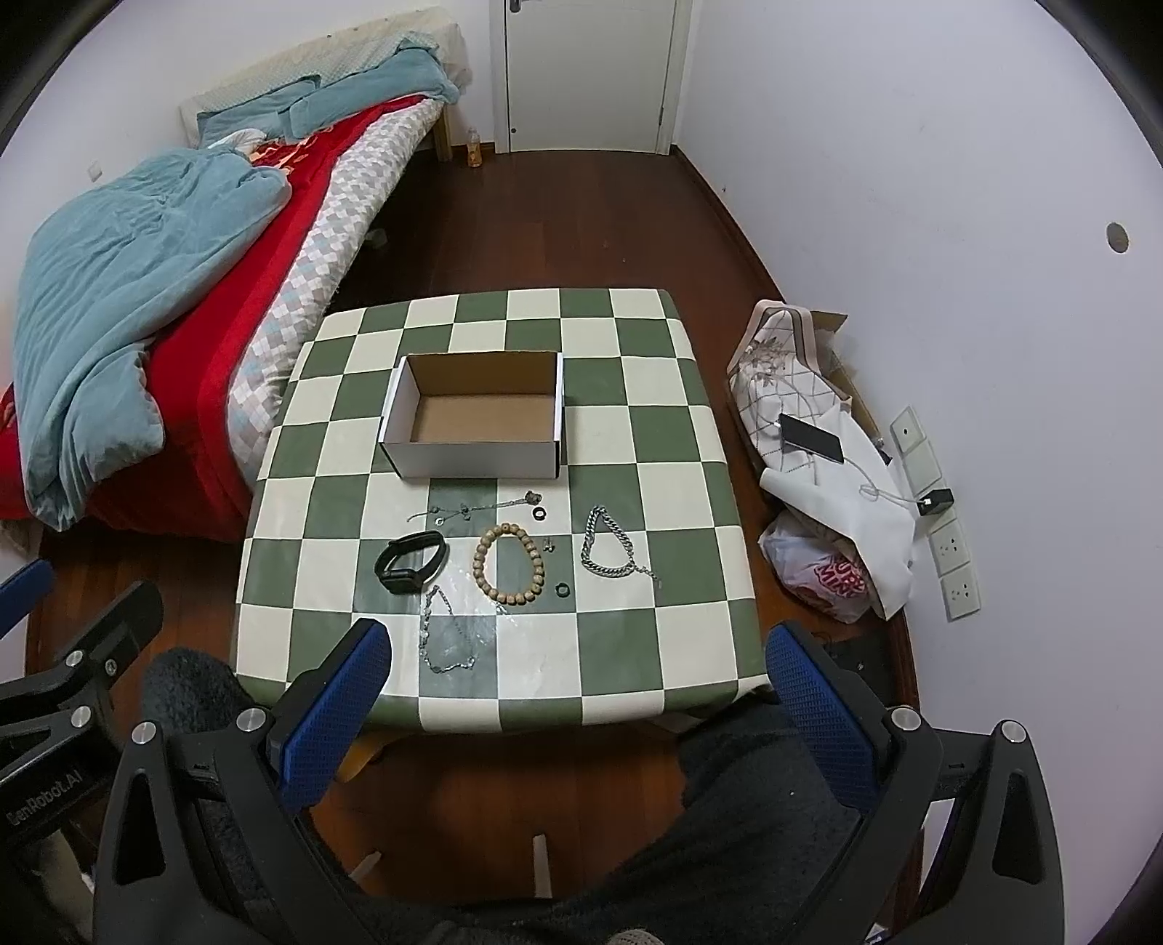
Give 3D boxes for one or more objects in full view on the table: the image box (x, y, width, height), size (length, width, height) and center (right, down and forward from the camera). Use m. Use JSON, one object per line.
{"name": "black fitness band", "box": [374, 530, 74, 65], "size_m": [0.076, 0.055, 0.034], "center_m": [-0.168, 0.084, 0.415]}
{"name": "white cardboard box", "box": [379, 351, 185, 129], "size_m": [0.193, 0.139, 0.071], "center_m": [-0.117, -0.064, 0.481]}

